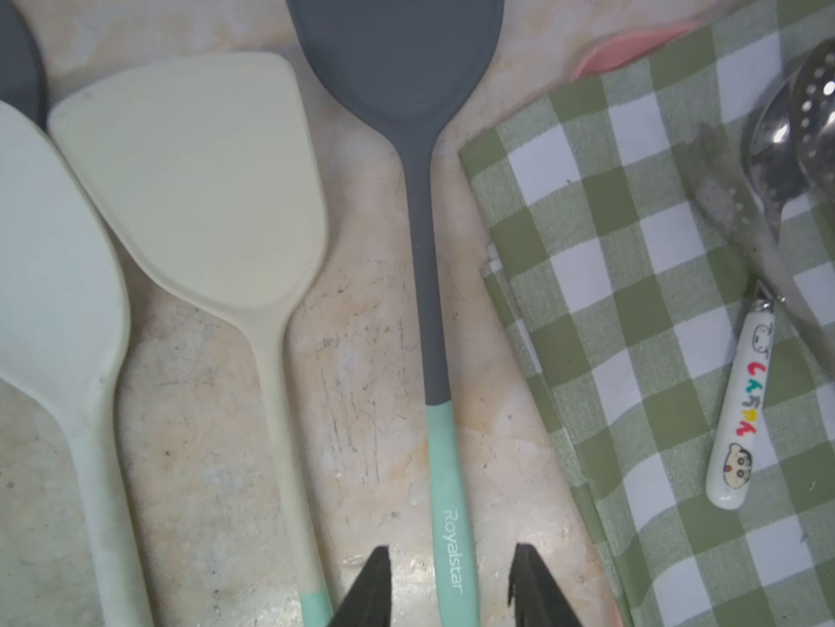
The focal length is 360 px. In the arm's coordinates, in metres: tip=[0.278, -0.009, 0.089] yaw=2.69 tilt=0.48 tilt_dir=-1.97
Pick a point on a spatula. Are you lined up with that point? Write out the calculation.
Spatula: at (34, 292)
Where the gripper would land: (462, 470)
Gap right in the picture ≈ -0.177 m
Gap up in the picture ≈ 0.071 m
Picture right, in the arm's axes = (cos(yaw), sin(yaw)) = (cos(2.69), sin(2.69)) = (-0.900, 0.436)
Picture up, in the arm's axes = (-sin(yaw), cos(yaw)) = (-0.436, -0.900)
Move = gap right × picture right + gap up × picture up = -0.177 × (-0.900, 0.436) + 0.071 × (-0.436, -0.900) = (0.128, -0.141) m
Target = tip + move = (0.278, -0.009) + (0.128, -0.141) = (0.406, -0.150) m
Length of the move = √(0.128² + (-0.141)²) = 0.190 m
Lined up (within 0.02 m)? 0.190 ≥ 0.02, so no
